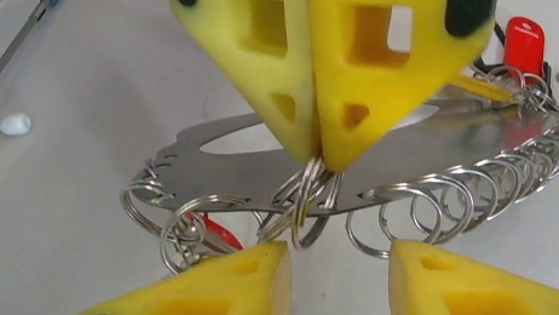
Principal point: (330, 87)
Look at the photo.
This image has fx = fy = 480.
> Hey, could you tell me where the red tag sits relative to the gripper camera? Give me x, y, z in inches, with the axes defined as x right, y down, z forward.
[3.9, -0.9, 9.6]
